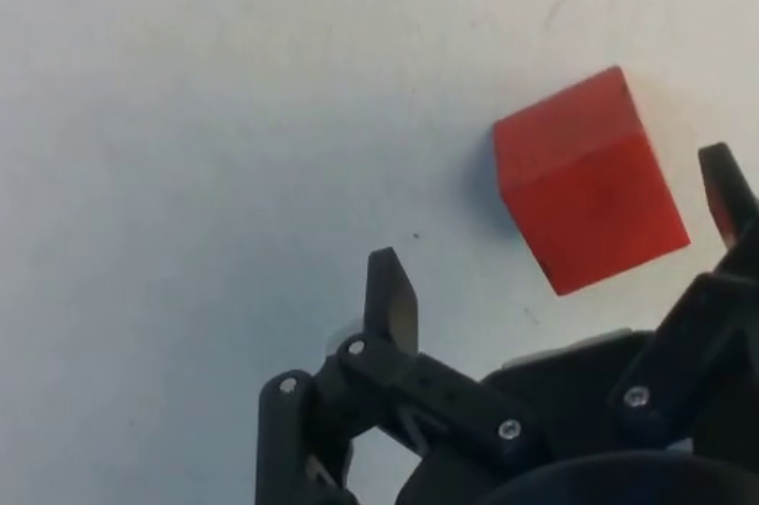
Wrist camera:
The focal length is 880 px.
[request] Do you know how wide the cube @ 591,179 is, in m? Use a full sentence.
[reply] To grasp the cube @ 591,179, the gripper must open about 0.049 meters.
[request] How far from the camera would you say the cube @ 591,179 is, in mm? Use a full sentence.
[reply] Seen from the camera, the cube @ 591,179 lies at a depth of 282 millimeters.
